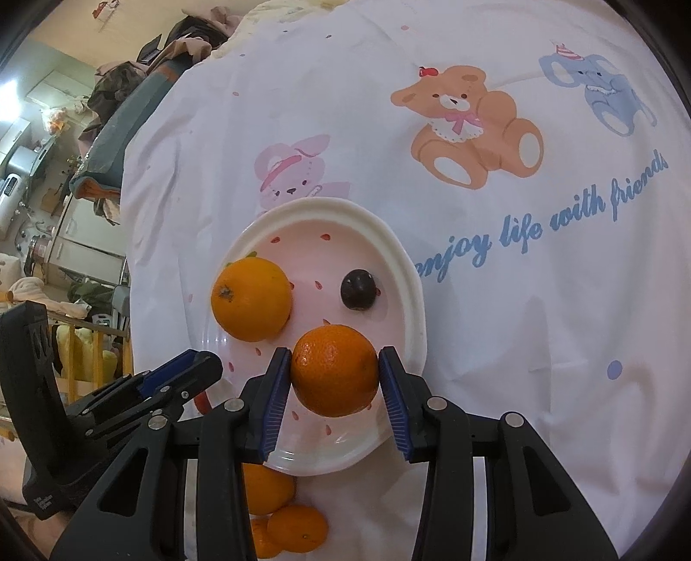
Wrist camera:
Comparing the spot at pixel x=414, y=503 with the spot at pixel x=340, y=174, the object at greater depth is the spot at pixel x=340, y=174.
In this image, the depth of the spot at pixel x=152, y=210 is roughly 354 millimeters.
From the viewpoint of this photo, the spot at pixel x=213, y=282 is 235 millimeters away.
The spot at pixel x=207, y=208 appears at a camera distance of 287 millimeters.
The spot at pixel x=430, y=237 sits 156 millimeters from the camera.
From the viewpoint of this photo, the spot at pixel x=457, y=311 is 136 millimeters away.
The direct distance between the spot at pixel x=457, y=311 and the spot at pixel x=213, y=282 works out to 209 millimeters.
